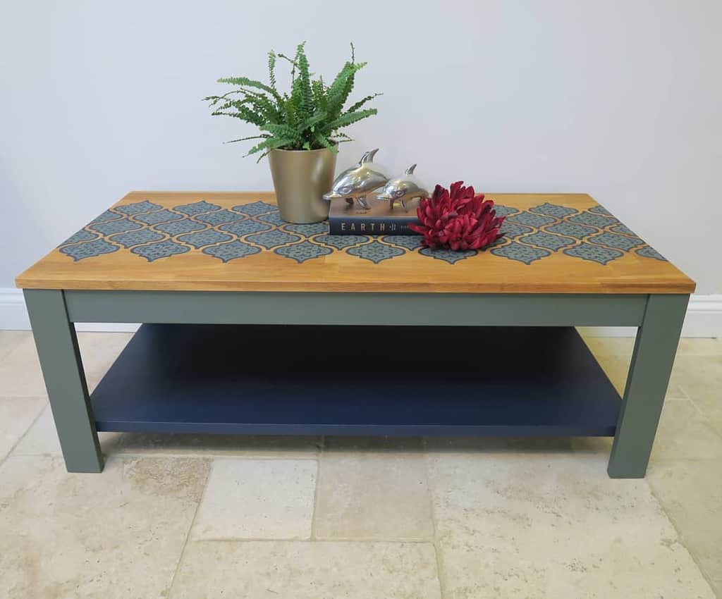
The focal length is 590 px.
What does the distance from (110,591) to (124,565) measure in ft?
0.18

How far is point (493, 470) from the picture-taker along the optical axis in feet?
4.24

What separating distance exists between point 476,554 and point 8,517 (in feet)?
2.98

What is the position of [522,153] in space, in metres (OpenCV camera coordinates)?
(0.45, -0.41, 1.65)

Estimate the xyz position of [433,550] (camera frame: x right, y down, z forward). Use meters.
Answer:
(0.13, 0.46, 1.09)

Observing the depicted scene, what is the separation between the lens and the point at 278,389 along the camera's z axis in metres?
1.34

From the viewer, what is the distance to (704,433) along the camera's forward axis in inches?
55.7

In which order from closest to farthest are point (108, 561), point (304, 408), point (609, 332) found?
point (108, 561), point (304, 408), point (609, 332)

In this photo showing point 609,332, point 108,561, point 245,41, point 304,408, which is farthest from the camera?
point 609,332

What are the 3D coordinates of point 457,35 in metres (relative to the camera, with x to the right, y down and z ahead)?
(0.25, -0.68, 1.52)

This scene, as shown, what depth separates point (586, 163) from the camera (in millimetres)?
1657

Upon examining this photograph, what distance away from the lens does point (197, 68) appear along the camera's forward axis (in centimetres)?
155

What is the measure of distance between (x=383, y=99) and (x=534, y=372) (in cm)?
81

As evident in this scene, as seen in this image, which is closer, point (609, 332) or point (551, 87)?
point (551, 87)

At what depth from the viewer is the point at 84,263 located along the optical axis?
1.16m

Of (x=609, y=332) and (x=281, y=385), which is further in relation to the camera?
(x=609, y=332)

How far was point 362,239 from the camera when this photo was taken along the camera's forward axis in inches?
50.6

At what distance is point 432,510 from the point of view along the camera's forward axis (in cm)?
118

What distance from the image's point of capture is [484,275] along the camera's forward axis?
1.10 m

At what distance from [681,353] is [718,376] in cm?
14

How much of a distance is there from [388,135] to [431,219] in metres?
0.50

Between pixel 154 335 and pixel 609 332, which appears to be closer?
pixel 154 335

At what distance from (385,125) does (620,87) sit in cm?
63
